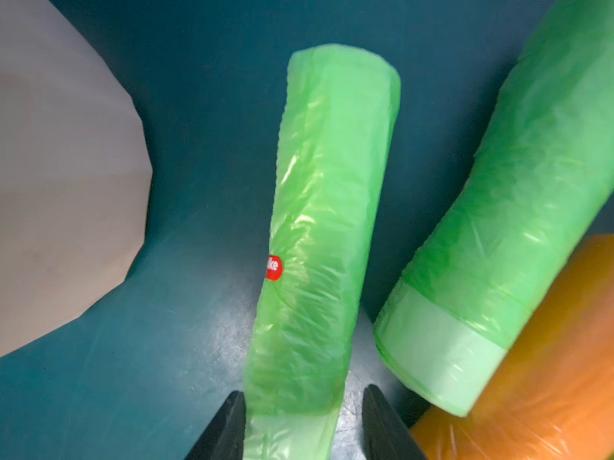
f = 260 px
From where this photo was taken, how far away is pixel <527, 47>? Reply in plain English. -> 0.105 m from the camera.
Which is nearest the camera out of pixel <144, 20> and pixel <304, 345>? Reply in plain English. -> It's pixel <304, 345>.
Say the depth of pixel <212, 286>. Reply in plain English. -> Somewhere near 0.139 m.
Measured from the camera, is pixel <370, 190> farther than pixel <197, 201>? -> no
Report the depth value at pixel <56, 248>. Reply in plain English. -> The camera is 0.088 m from pixel <56, 248>.
